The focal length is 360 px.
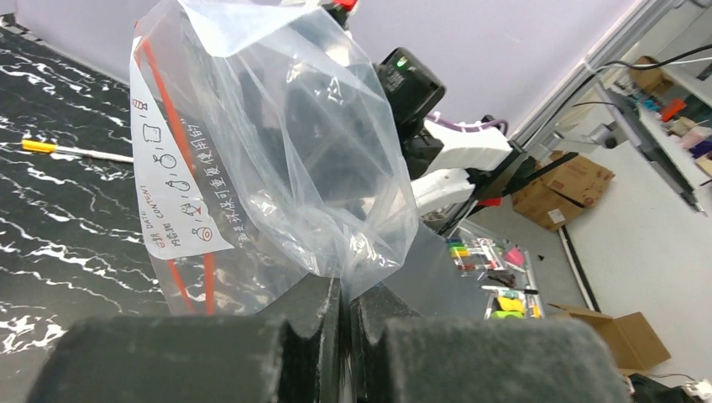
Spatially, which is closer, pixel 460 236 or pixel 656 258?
pixel 460 236

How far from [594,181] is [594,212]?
237 mm

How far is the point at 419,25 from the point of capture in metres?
0.64

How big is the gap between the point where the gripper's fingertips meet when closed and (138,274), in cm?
47.1

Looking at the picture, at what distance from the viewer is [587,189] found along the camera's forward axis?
2.68 meters

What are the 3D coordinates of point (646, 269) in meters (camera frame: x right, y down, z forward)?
(1.763, 0.385, 2.123)

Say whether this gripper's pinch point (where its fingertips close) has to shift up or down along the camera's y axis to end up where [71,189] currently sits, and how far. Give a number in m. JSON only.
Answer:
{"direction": "up", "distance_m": 0.043}

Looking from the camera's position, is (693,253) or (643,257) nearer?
(693,253)

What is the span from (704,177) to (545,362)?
3030mm

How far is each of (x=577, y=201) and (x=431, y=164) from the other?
282.0 cm

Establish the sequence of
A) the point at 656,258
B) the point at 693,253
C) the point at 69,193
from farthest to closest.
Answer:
1. the point at 656,258
2. the point at 693,253
3. the point at 69,193

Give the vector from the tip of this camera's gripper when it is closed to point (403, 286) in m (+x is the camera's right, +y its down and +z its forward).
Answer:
(0.108, 0.142, 0.564)

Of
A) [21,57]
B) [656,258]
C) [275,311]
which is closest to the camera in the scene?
[275,311]

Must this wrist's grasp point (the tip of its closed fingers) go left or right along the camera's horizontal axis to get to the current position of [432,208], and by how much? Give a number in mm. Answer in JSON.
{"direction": "right", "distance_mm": 140}

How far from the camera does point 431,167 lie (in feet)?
1.54

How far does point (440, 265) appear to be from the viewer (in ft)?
2.63

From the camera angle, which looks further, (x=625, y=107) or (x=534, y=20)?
(x=625, y=107)

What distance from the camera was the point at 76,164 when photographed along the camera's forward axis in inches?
22.81

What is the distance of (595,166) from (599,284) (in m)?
0.84

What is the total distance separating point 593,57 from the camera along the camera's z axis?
632 mm

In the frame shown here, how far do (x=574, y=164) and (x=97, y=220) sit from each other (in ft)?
9.61

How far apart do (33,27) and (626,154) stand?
3.30 meters

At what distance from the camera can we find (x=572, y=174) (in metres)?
2.66

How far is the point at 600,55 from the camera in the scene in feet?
2.05

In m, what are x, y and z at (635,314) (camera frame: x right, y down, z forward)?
(1.567, 0.600, 1.964)

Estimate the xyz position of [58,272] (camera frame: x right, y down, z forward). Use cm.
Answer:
(-37.8, 8.8, 46.5)

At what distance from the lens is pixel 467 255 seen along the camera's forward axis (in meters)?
0.84
